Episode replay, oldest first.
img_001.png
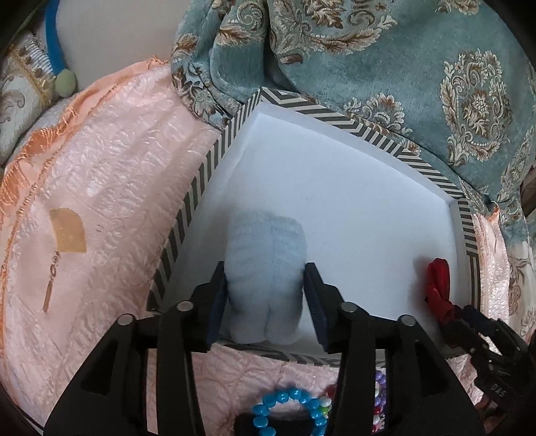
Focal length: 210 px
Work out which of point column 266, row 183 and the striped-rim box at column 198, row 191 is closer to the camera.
The striped-rim box at column 198, row 191.
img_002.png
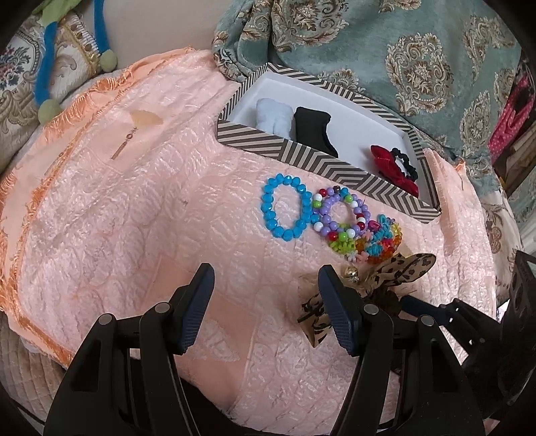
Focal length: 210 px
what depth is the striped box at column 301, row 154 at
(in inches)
~8.6 inches.
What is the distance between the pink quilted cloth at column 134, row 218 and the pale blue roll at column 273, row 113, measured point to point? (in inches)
~7.2 inches.
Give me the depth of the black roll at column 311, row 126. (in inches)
~9.4 inches.
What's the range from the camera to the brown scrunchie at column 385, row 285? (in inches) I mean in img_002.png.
~6.4 inches.
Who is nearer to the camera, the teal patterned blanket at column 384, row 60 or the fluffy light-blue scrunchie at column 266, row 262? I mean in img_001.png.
The fluffy light-blue scrunchie.
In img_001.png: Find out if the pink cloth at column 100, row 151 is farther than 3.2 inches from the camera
Yes.
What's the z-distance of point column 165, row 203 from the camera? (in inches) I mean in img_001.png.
~5.7 inches.
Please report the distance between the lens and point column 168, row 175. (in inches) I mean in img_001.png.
~6.6 inches.
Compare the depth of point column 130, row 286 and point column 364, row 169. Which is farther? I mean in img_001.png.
Point column 364, row 169.
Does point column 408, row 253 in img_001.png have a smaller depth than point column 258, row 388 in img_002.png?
No.
